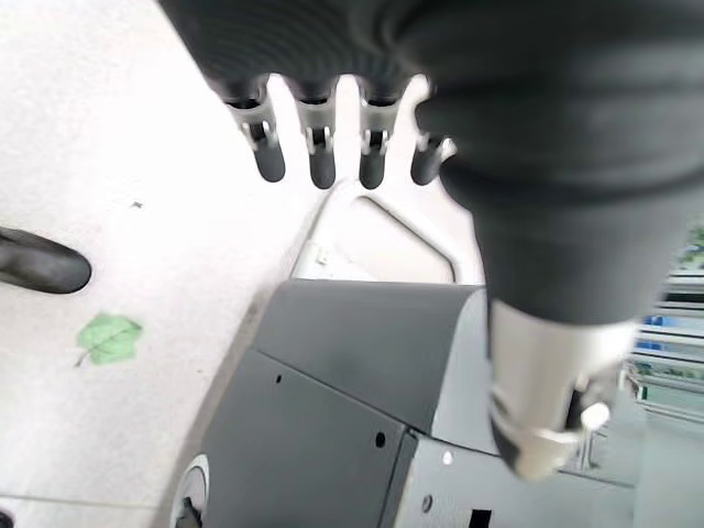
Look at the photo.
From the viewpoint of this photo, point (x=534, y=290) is 0.066 meters away.
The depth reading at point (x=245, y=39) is 0.069 meters.
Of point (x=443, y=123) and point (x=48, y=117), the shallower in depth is point (x=443, y=123).
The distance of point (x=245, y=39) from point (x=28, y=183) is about 0.561 meters.
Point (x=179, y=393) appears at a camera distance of 0.537 meters.
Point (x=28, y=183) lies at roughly 0.446 meters from the camera.
